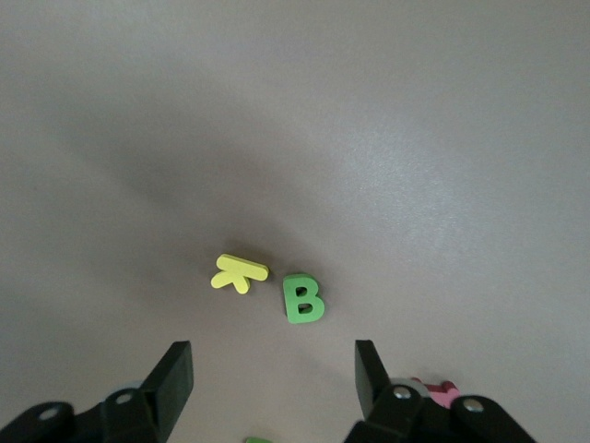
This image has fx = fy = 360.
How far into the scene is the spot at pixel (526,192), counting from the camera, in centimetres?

22.2 centimetres

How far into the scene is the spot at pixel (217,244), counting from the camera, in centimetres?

23.2 centimetres

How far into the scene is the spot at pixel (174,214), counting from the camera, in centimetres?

22.9 centimetres

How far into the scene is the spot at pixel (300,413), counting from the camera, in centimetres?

25.1 centimetres

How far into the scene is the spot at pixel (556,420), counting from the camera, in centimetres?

24.7 centimetres

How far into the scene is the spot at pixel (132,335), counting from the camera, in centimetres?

24.3 centimetres

